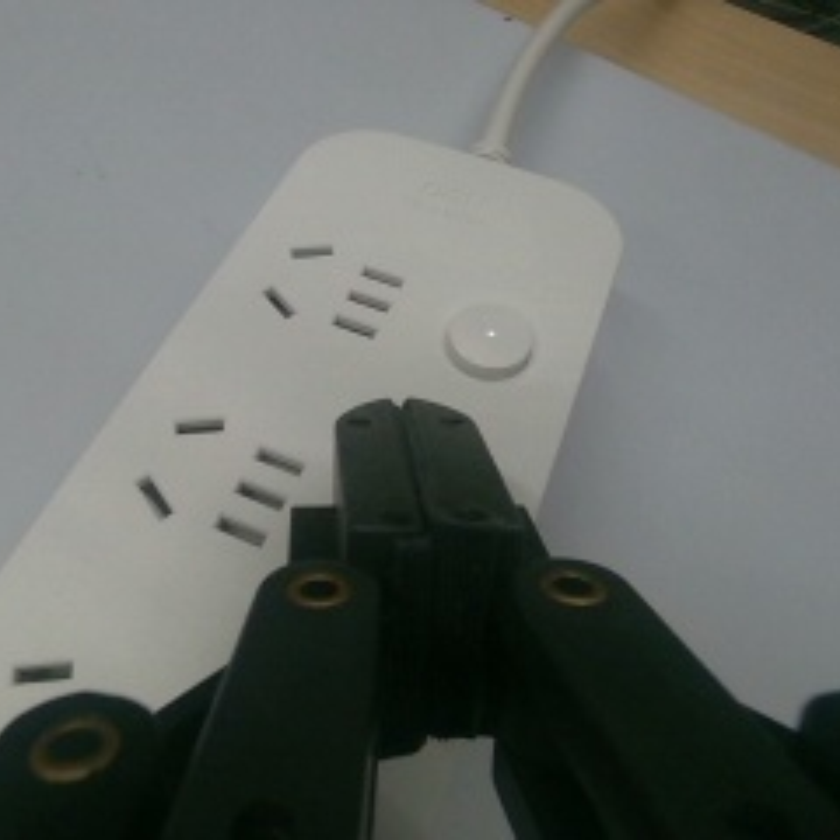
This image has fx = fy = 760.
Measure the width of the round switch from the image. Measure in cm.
roughly 1.5 cm
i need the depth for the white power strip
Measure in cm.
roughly 13.6 cm
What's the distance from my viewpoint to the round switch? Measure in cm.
roughly 12.8 cm
